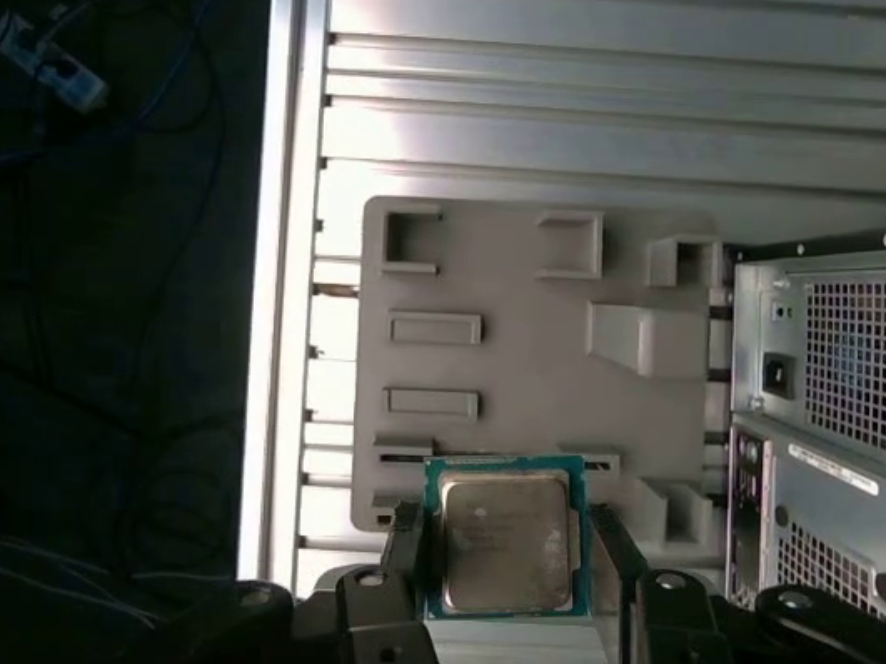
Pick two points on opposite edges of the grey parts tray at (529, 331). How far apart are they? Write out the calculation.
Actual span ~ 23.1 cm
Opposite edges: (358, 366), (724, 386)
Span in pixels = sqrt((724 - 358)**2 + (386 - 366)**2) = 367 px
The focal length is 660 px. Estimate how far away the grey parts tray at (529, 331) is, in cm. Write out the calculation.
Depth = focal length * actual span / span in pixels = 660 * 23.1 / 367 = 41.5 cm
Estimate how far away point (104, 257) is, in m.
1.222
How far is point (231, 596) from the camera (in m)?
0.102
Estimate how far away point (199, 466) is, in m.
1.232
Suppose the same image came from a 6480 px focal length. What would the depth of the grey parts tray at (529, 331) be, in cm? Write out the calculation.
Depth = focal length * actual span / span in pixels = 6480 * 23.1 / 367 = 407.9 cm
